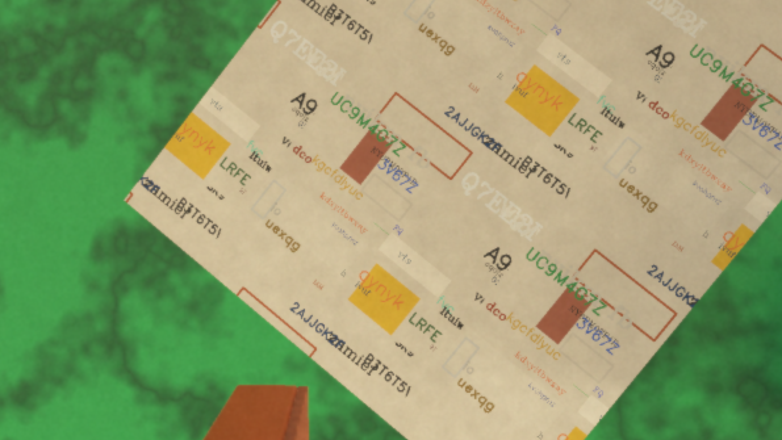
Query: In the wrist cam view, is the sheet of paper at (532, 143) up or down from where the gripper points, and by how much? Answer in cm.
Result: 1.4cm up.
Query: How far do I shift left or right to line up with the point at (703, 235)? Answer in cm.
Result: 8.3cm to the right.
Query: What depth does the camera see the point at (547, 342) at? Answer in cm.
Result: 42.4cm.
